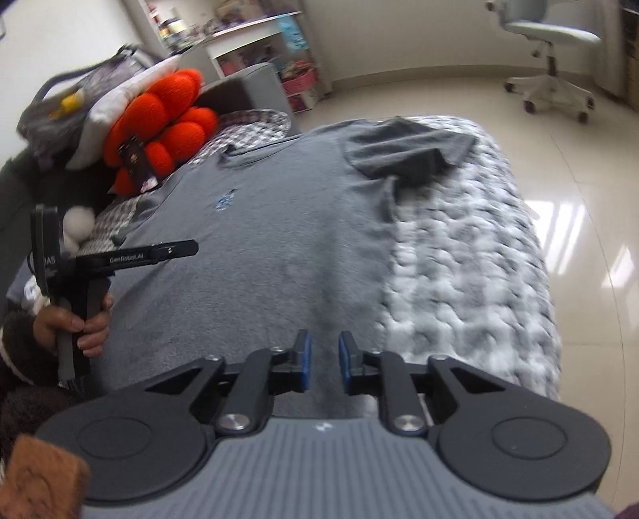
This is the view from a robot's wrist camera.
[request] Is the point at (178, 378) in excess of 5 in from the lens?
[reply] no
[request] Compute the depth of the point at (555, 157) in camera coordinates.
[reply] The depth is 31.5 in.
[request] What's the distance to the grey-white knitted bed cover near (471, 256) from the camera position?
[reply] I'd estimate 8.2 in.
[request] Depth estimate for the point at (433, 186), please.
[reply] Somewhere near 10.9 in.
[request] If I'm looking through this camera, how far away is the point at (411, 208)?
[reply] Roughly 10.4 in.
[request] Straight-line distance, the grey-white knitted bed cover near (471, 256) to the point at (178, 378)?
[reply] That's roughly 8.2 in.
